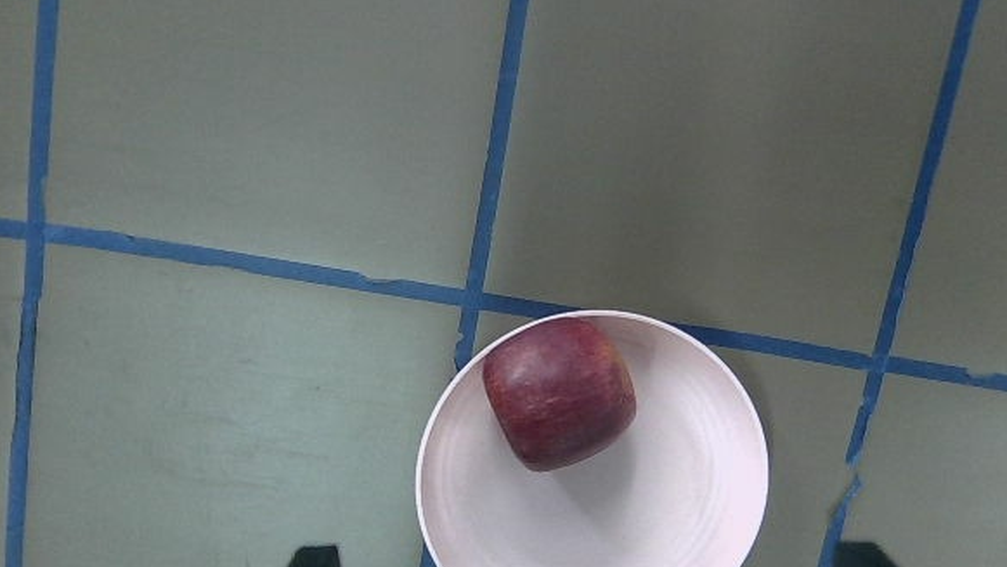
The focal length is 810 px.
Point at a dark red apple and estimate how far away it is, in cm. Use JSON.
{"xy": [558, 389], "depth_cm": 38.8}
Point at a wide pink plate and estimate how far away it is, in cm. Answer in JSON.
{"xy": [593, 553], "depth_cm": 48.3}
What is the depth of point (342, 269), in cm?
45.1
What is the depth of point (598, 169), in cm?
44.7
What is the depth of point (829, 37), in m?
0.439
